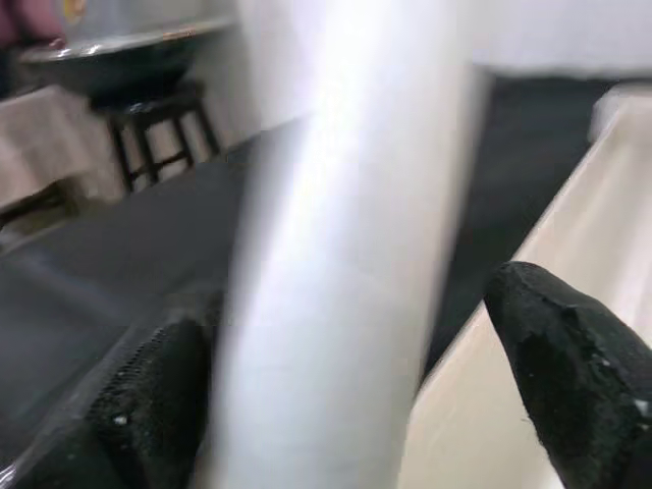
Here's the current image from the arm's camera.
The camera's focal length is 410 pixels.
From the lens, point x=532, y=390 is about 0.077 metres away.
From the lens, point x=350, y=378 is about 0.070 metres away.
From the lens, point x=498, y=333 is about 0.090 metres away.
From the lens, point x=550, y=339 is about 0.072 metres away.
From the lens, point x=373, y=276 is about 0.076 metres away.
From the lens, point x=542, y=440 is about 0.077 metres away.
